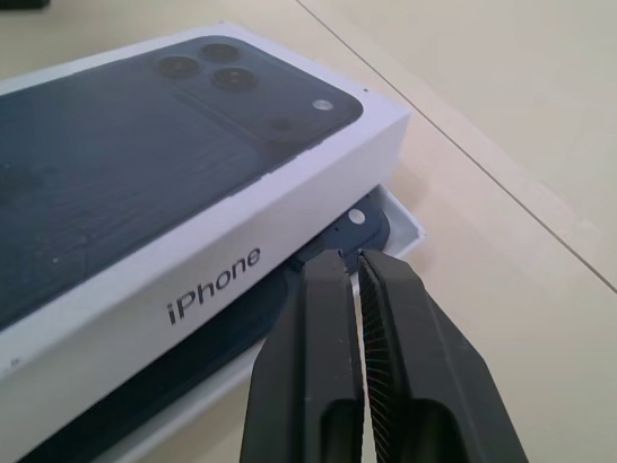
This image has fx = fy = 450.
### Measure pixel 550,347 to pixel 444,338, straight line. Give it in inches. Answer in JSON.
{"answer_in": 5.4}

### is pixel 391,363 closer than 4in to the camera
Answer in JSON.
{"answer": true}

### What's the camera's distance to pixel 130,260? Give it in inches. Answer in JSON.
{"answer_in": 4.1}

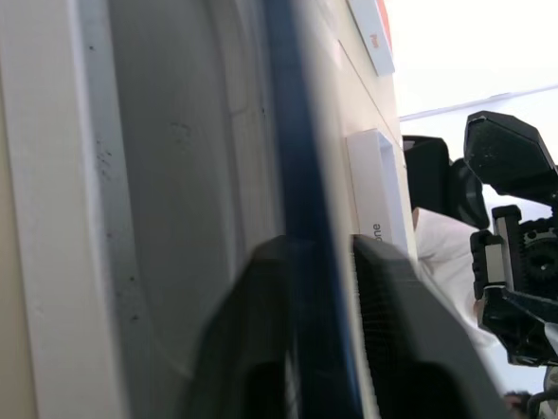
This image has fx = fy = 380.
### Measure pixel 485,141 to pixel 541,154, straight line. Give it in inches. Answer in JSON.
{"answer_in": 0.9}

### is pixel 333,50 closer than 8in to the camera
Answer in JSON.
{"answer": false}

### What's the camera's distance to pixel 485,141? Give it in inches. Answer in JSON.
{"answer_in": 5.9}

